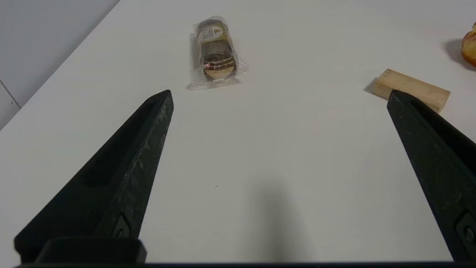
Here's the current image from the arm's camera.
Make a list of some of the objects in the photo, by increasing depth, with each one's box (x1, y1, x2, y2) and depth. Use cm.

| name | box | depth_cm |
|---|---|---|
| wooden block | [373, 69, 450, 113] | 26.2 |
| plastic-wrapped brown snack | [192, 16, 247, 86] | 30.0 |

